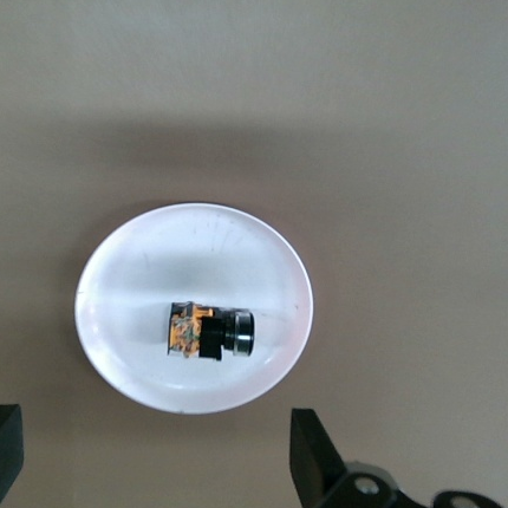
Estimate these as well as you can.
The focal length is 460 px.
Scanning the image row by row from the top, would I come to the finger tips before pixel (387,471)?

yes

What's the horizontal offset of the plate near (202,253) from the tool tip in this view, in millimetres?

22 millimetres to the right

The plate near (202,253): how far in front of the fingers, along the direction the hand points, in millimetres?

201 millimetres

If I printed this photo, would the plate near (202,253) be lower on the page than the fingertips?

no

